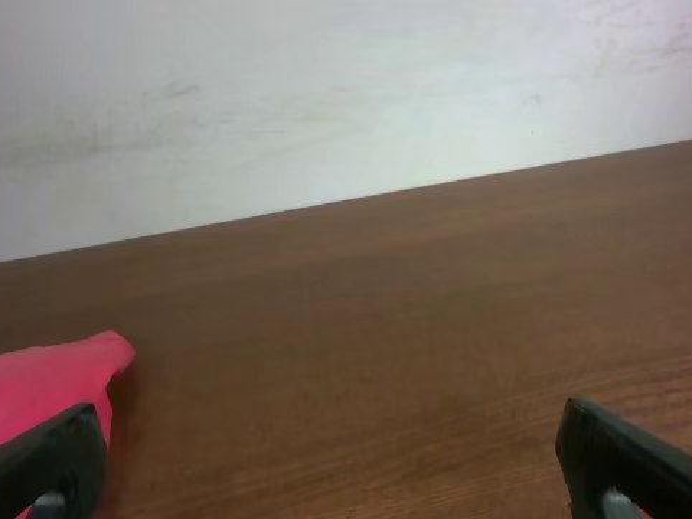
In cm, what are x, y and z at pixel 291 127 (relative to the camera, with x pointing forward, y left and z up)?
(58.0, 6.7, 16.4)

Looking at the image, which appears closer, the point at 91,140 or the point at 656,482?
the point at 656,482

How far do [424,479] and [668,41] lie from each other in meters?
0.677

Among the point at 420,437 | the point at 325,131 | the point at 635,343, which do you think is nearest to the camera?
the point at 420,437

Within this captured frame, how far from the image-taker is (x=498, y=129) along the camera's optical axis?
64.0 centimetres

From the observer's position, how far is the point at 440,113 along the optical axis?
612mm

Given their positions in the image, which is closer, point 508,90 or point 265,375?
point 265,375

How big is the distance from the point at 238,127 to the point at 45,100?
21.2cm

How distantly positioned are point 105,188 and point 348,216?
0.984 ft

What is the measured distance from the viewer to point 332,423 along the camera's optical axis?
31.3 centimetres

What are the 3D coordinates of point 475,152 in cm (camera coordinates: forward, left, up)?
(64.8, -17.7, 14.8)

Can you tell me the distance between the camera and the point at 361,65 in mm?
563

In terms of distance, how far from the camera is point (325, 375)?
1.158ft

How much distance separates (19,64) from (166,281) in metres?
0.280

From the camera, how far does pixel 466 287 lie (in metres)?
0.436

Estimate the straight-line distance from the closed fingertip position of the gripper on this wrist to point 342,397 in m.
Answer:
0.246

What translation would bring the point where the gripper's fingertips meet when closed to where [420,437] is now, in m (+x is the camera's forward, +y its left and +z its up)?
(0.202, -0.051, -0.079)

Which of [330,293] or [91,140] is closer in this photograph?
[330,293]

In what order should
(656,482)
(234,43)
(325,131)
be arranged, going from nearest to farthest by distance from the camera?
(656,482) → (234,43) → (325,131)

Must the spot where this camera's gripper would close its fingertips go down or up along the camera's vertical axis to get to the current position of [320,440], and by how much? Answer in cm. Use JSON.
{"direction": "down", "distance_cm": 8.3}

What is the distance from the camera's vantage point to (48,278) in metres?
0.529

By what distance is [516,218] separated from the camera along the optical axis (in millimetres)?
546

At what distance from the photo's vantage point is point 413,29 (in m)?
0.557

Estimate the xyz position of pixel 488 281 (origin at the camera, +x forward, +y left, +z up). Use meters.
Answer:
(0.440, -0.132, -0.021)

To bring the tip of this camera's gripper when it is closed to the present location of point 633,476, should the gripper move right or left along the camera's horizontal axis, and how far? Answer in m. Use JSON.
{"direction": "right", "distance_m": 0.048}

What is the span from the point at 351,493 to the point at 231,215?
16.75 inches

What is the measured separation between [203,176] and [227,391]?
0.324m
